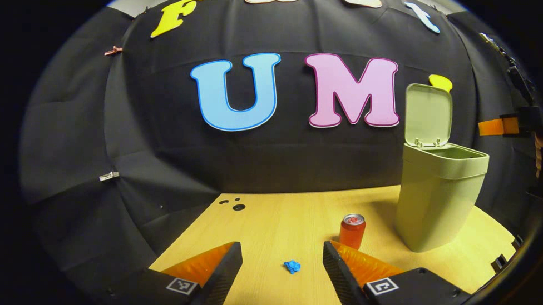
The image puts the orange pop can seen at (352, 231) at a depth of 334 millimetres.
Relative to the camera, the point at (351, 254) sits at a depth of 105 millimetres.
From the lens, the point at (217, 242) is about 445 millimetres away.
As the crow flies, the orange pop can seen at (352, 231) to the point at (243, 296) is 290 millimetres.
